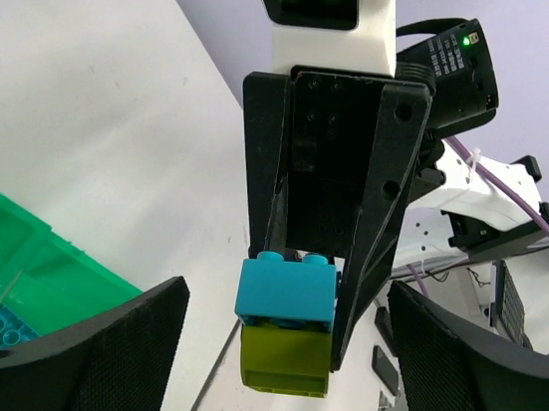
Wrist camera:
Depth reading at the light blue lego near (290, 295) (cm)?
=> 12.5 centimetres.
